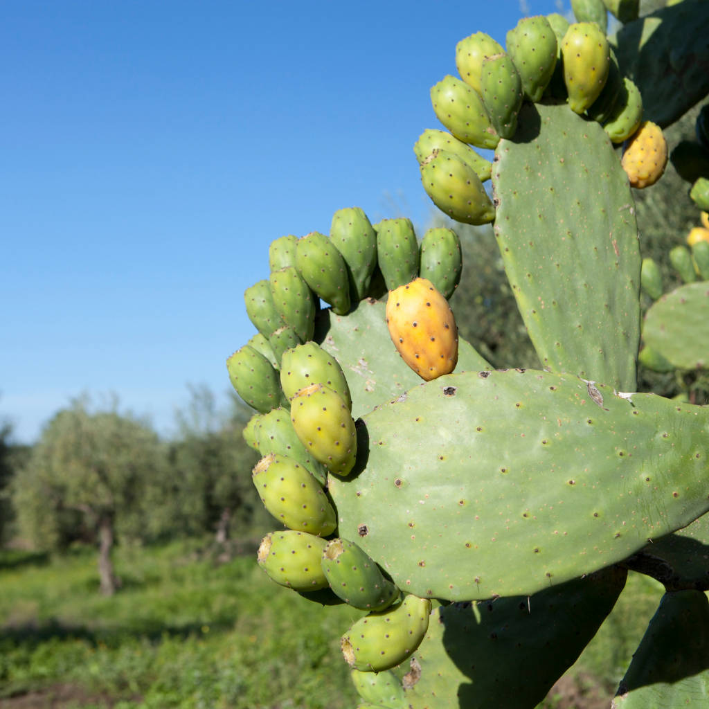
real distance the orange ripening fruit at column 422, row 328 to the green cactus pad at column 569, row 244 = 201 mm
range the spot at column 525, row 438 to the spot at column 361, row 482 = 126 mm
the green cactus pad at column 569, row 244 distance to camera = 964 mm
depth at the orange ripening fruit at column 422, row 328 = 844 mm
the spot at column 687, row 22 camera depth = 1153 mm
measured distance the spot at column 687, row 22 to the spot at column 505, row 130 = 332 mm
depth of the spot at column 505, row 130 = 962 mm
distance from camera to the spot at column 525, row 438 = 774 mm
